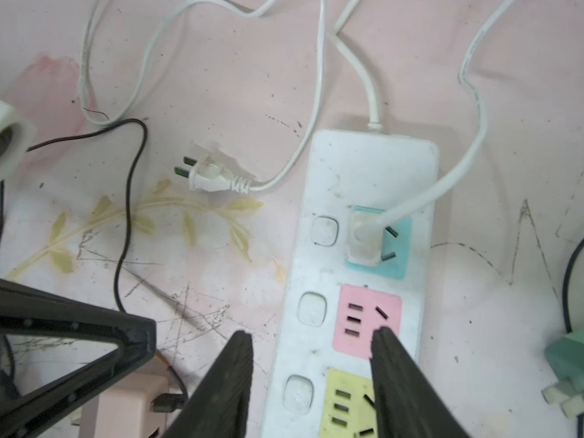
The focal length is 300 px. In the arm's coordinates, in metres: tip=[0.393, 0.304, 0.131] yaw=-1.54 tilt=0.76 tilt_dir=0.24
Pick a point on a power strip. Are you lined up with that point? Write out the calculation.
Power strip: pixel (366, 171)
Going straight down, the gripper lands at: (336, 311)
Gap right in the picture ≈ 0.021 m
Gap up in the picture ≈ 0.077 m
Picture right, in the arm's axes = (cos(yaw), sin(yaw)) = (cos(-1.54), sin(-1.54)) = (0.031, -1.000)
Picture up, in the arm's axes = (-sin(yaw), cos(yaw)) = (1.000, 0.031)
Move = gap right · picture right + gap up · picture up = 0.021 · (0.031, -1.000) + 0.077 · (1.000, 0.031) = (0.078, -0.019) m
Goal = tip + move = (0.393, 0.304) + (0.078, -0.019) = (0.471, 0.285) m
Distance to move = √(0.078² + (-0.019)²) = 0.080 m
Lined up (within 0.02 m)? 0.080 ≥ 0.02, so no
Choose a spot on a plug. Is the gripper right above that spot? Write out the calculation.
Plug: pixel (211, 176)
Going straight down, the gripper lands at: (336, 311)
Gap right in the picture ≈ -0.092 m
Gap up in the picture ≈ 0.084 m
Picture right, in the arm's axes = (cos(yaw), sin(yaw)) = (cos(-1.54), sin(-1.54)) = (0.031, -1.000)
Picture up, in the arm's axes = (-sin(yaw), cos(yaw)) = (1.000, 0.031)
Move = gap right · picture right + gap up · picture up = -0.092 · (0.031, -1.000) + 0.084 · (1.000, 0.031) = (0.081, 0.095) m
Goal = tip + move = (0.393, 0.304) + (0.081, 0.095) = (0.474, 0.399) m
Distance to move = √(0.081² + 0.095²) = 0.125 m
Lined up (within 0.02 m)? 0.125 ≥ 0.02, so no
